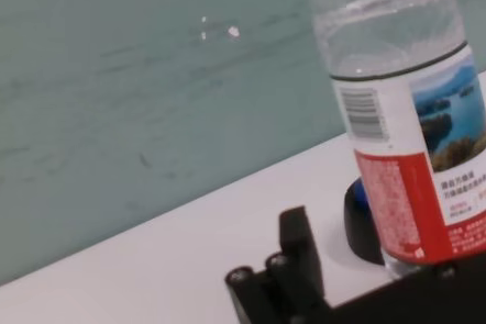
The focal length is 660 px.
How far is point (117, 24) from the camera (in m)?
0.525
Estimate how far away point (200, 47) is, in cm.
55.4
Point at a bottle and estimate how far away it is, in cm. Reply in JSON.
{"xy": [387, 21], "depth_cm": 27.4}
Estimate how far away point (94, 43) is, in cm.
51.9
